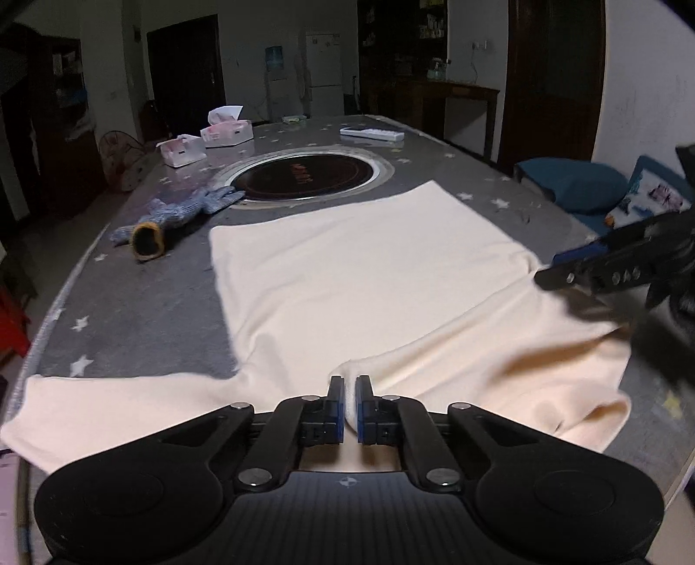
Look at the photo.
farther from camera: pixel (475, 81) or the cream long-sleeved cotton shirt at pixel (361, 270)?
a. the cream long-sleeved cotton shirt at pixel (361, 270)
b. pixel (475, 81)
b
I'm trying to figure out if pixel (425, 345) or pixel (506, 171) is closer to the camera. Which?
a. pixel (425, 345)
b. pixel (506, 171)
a
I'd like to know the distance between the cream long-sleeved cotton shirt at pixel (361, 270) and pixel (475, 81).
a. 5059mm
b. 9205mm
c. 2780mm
c
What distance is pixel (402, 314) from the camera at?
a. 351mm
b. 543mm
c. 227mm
c
